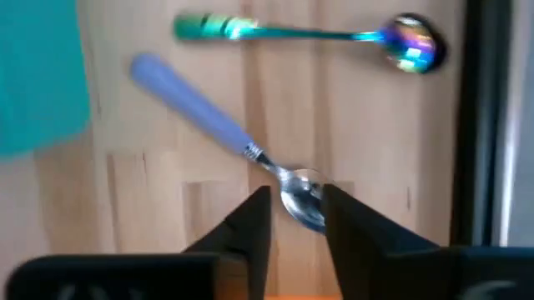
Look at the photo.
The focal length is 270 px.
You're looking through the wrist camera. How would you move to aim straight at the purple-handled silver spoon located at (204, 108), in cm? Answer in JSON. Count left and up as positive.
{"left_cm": 5, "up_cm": 2}
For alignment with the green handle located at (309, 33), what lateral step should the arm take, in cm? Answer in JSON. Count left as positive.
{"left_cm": -1}
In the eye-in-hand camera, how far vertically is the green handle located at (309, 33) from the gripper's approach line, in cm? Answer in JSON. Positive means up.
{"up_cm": 6}
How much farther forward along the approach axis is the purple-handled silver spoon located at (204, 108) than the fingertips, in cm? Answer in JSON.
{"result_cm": 7}
